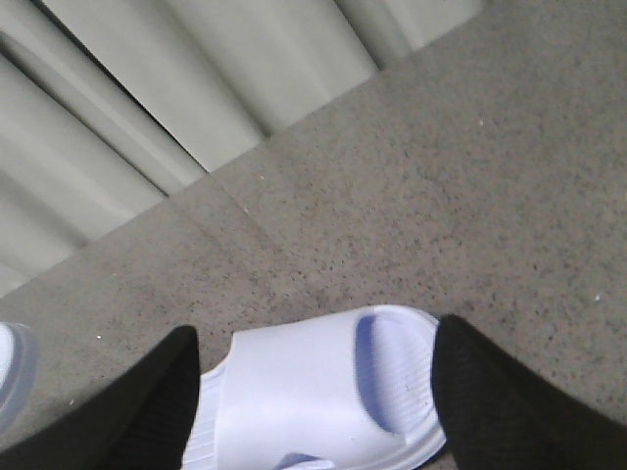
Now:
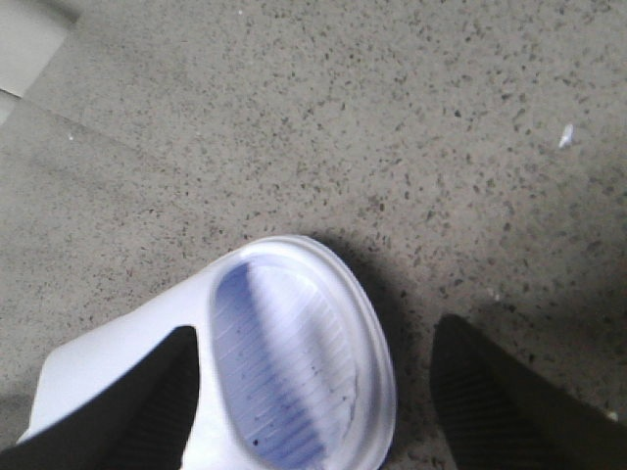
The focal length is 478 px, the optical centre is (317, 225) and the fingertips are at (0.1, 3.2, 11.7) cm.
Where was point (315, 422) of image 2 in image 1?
[402, 416]
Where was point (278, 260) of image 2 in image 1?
[400, 318]
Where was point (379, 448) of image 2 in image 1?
[438, 441]
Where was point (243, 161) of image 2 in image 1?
[379, 258]
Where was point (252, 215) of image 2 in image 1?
[377, 293]
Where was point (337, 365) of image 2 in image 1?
[425, 386]
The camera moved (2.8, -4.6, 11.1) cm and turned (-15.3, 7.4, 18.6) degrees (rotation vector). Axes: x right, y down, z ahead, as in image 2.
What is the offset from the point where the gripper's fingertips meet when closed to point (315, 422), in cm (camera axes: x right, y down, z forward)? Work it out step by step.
In image 1: (402, 416)
Lens distortion: small
Corrected for the turn = (402, 416) rotated by (15.3, -7.4, -18.6) degrees = (369, 255)
Shift in y = 255 - 422 = -167 px
Pixels from centre = 255 - 225 = 30 px
Depth = (focal length · move down - pixels from centre · move ahead) / shift = (478 · (-4.6) - 30 · 11.1) / (-167) = (-2198.8 - 333) / (-167) = -2531.8 / (-167) = 15.2 cm
Right of the camera = (x - centre x) · depth / focal length = (315 - 317) · 15.2 / 478 = -0.1 cm
Down from the camera = (y - centre y) · depth / focal length = (422 - 225) · 15.2 / 478 = 6.3 cm
Offset = (right, down, depth) - fingertips = (-0.1, 6.3, 15.2) - (0.1, 3.2, 11.7) = (-0.2, 3.1, 3.5) cm
Would closing now pinch that exact spot? no
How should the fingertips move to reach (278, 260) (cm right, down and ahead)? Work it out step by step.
In image 1: (400, 318)
Lens distortion: small
Corrected for the turn = (400, 318) rotated by (15.3, -7.4, -18.6) degrees = (342, 170)
Shift in y = 170 - 260 = -90 px
Pixels from centre = 170 - 225 = -55 px
Depth = (focal length · move down - pixels from centre · move ahead) / shift = (478 · (-4.6) - (-55) · 11.1) / (-90) = (-2198.8 - (-610.5)) / (-90) = -1588.3 / (-90) = 17.6 cm
Right of the camera = (x - centre x) · depth / focal length = (278 - 317) · 17.6 / 478 = -1.4 cm
Down from the camera = (y - centre y) · depth / focal length = (260 - 225) · 17.6 / 478 = 1.3 cm
Offset = (right, down, depth) - fingertips = (-1.4, 1.3, 17.6) - (0.1, 3.2, 11.7) = (-1.5, -1.9, 5.9) cm
Would closing now pinch that exact spot? no
